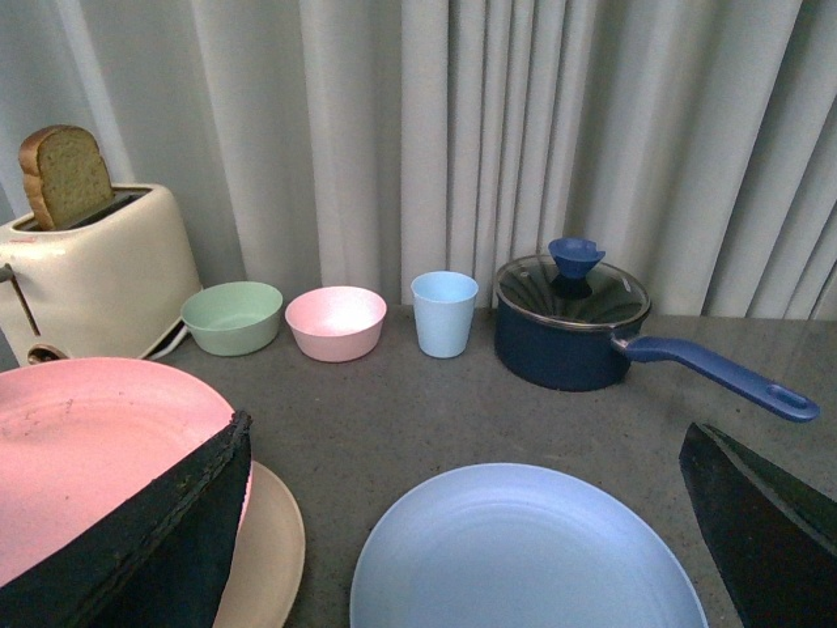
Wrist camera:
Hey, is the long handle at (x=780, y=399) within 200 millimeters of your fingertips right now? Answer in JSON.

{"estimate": false}

